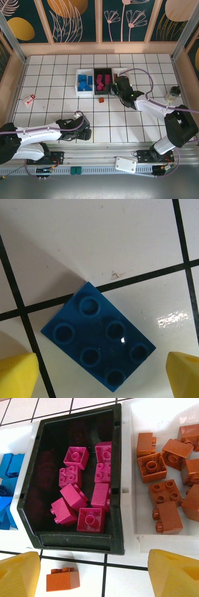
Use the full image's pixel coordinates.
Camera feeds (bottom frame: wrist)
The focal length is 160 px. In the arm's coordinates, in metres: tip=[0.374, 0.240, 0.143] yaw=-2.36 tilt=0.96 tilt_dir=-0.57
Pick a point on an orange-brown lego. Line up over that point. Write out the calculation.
Orange-brown lego: at (63, 579)
Where the gripper would land: (125, 570)
Offset right in the picture ≈ -0.069 m
Offset up in the picture ≈ -0.009 m
Picture right, in the arm's axes = (cos(yaw), sin(yaw)) = (cos(-2.36), sin(-2.36)) = (-0.710, -0.704)
Picture up, in the arm's axes = (-sin(yaw), cos(yaw)) = (0.704, -0.710)
Move = offset right · picture right + offset up · picture up = -0.069 · (-0.710, -0.704) + (-0.009) · (0.704, -0.710) = (0.043, 0.055) m
Target = tip + move = (0.374, 0.240) + (0.043, 0.055) = (0.417, 0.295) m
Length of the move = √(0.043² + 0.055²) = 0.070 m
Already lined up (within 0.02 m)? 0.070 ≥ 0.02, so no
